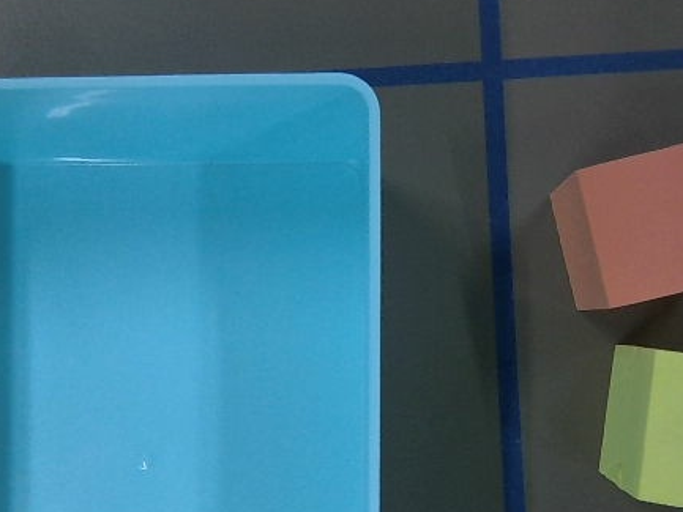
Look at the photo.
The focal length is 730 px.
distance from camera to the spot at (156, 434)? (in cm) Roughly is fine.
Roughly 37cm
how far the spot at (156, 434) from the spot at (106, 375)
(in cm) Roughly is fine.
Roughly 4cm
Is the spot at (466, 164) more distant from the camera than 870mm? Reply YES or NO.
NO
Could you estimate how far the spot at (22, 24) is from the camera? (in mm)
Roughly 390mm
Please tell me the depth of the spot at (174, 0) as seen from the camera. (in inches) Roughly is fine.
Roughly 15in
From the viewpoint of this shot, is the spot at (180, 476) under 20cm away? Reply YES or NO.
NO
